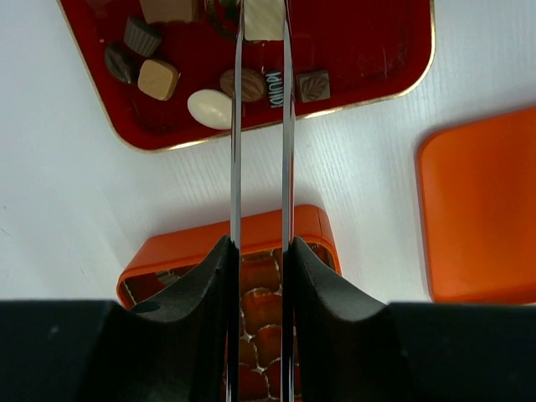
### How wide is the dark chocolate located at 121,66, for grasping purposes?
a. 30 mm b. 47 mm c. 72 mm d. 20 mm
d. 20 mm

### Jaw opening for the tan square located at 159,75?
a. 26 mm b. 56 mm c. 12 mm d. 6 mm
a. 26 mm

